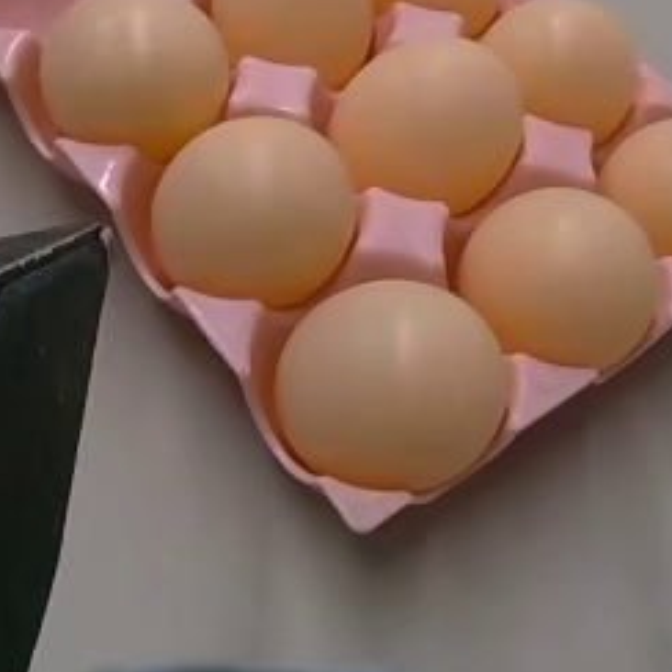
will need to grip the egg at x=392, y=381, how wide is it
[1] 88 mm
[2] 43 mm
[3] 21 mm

2

